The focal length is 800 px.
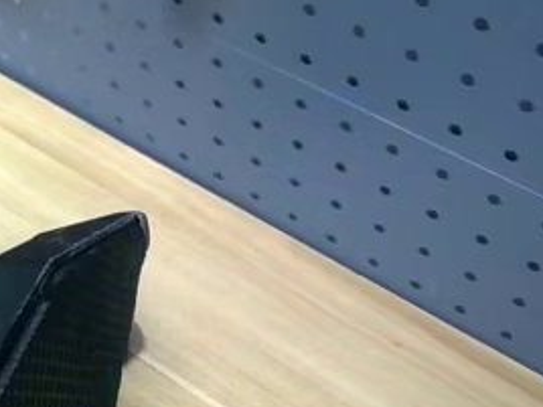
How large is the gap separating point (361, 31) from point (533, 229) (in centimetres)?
10.6

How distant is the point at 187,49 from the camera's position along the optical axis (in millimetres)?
384

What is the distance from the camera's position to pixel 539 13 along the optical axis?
0.824 feet

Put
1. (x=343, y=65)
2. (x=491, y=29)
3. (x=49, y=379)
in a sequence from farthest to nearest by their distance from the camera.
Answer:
(x=343, y=65) → (x=491, y=29) → (x=49, y=379)

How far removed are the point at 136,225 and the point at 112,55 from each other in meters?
0.344

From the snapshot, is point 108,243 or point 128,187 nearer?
point 108,243

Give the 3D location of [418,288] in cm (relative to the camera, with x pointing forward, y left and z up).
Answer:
(38.5, -7.2, -4.1)

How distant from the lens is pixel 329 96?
34.2 cm

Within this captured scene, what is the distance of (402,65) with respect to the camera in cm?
30.4

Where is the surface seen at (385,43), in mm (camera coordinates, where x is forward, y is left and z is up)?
(302, -44, 62)

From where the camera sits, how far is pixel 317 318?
15.20 inches

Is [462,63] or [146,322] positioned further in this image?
[146,322]

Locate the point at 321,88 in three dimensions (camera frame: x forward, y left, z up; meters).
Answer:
(0.342, -0.022, 0.050)

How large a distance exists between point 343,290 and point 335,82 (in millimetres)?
115

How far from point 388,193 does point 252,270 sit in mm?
85

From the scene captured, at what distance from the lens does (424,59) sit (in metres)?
0.295

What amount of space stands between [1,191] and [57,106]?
74 millimetres

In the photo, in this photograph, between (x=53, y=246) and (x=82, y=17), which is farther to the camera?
(x=82, y=17)

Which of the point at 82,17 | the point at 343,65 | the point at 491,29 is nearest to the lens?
the point at 491,29

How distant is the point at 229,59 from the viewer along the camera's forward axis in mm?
369

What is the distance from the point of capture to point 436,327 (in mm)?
384

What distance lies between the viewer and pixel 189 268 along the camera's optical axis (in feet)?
1.326

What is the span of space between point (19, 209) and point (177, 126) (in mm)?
93
